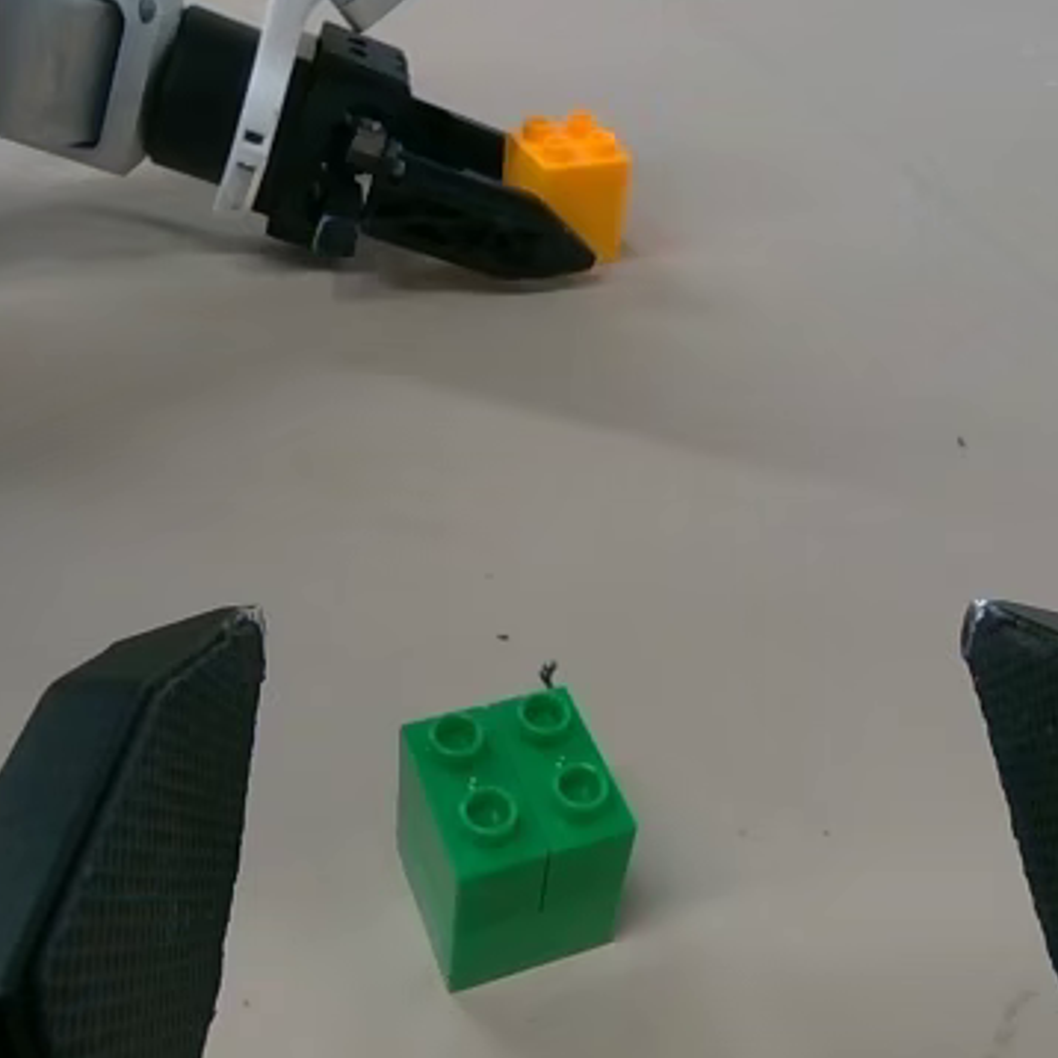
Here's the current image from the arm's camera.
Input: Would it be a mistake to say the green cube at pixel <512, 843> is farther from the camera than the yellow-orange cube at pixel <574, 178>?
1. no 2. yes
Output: 2
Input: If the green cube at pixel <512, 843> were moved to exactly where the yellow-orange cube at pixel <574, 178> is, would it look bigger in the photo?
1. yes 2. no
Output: 2
